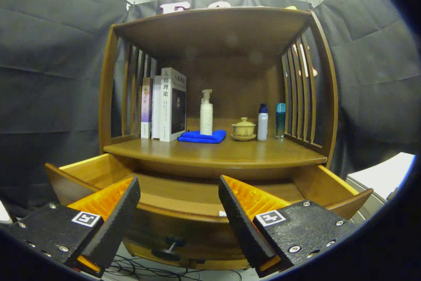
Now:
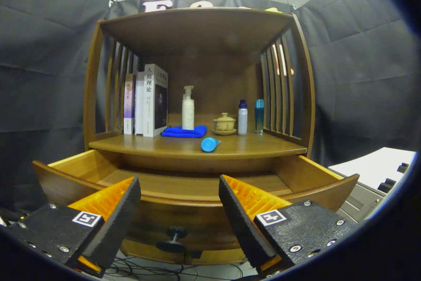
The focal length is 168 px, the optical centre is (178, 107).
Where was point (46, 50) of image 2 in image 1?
[65, 54]
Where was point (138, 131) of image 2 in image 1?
[154, 135]
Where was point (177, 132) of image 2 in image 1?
[195, 137]
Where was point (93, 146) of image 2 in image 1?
[108, 150]
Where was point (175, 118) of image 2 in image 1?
[194, 122]
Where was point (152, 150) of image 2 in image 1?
[168, 155]
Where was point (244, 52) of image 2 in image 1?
[264, 53]
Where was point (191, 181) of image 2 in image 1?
[205, 188]
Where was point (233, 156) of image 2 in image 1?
[250, 164]
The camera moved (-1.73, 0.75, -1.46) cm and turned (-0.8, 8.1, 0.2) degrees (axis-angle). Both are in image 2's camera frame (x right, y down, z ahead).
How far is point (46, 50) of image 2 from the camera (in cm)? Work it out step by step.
In image 1: (65, 54)
Lens distortion: too large to triangulate
Depth by eye ≈ 73.1 cm
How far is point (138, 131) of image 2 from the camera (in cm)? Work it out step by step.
In image 1: (154, 135)
Lens distortion: small
Without the rotation = (154, 135) rotated by (0.8, -8.1, -0.2) degrees = (129, 134)
Shift in x = 129 − 138 = -9 px, too small to triangulate
Depth by eye ≈ 54.8 cm
